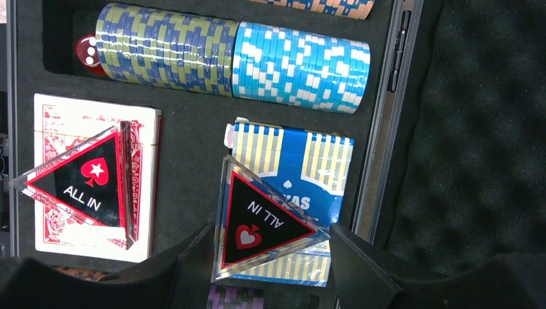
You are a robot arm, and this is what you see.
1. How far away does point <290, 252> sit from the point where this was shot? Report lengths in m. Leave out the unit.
0.151
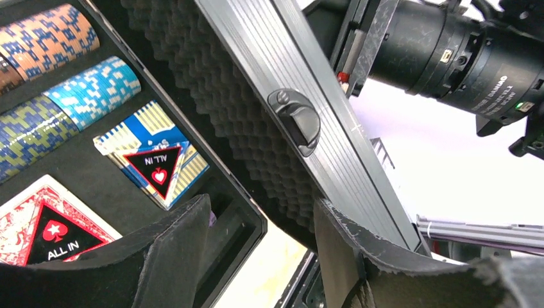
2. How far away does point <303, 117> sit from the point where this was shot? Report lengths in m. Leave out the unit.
0.163
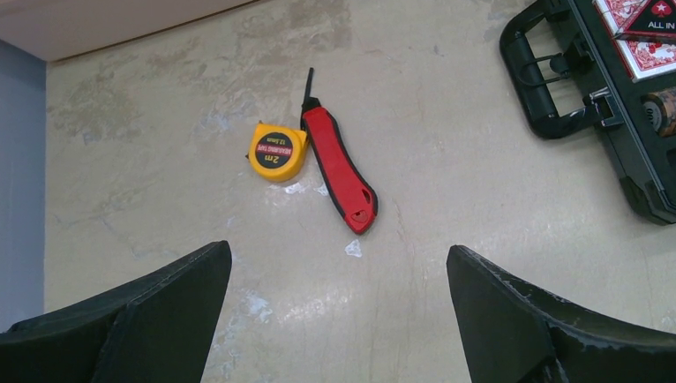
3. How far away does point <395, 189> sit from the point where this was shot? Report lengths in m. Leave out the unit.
0.383
